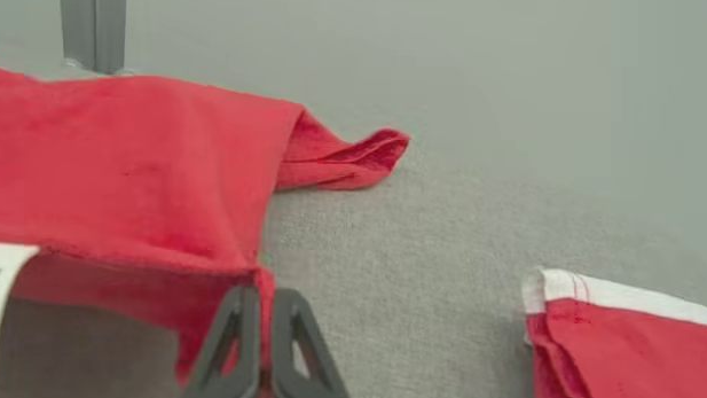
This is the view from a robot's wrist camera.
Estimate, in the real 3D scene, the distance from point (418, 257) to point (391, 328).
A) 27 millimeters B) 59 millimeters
B

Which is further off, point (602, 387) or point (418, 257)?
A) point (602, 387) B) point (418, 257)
B

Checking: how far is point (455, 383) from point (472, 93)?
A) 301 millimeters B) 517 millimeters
B

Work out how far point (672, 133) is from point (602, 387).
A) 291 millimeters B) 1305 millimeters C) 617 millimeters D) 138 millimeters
C

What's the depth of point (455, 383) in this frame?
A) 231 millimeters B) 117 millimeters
A

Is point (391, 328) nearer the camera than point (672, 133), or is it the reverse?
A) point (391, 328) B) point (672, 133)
A

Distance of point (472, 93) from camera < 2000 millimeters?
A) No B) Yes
B

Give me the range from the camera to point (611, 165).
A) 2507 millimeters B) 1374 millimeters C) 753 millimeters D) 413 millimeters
C

